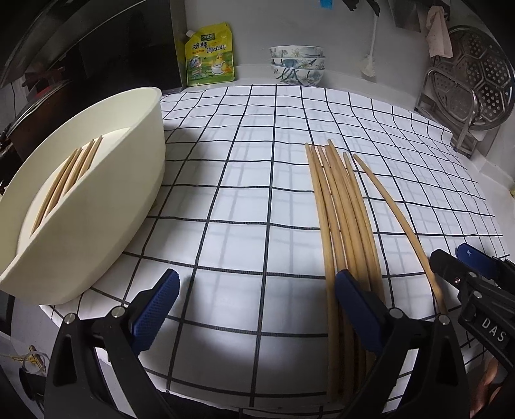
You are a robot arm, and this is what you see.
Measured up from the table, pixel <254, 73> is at 15 mm.
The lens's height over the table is 122 mm.
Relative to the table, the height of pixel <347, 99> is 16 mm.
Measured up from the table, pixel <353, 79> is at 32 mm.
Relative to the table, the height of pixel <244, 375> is 0 mm.
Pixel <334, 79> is 20 mm above the table.
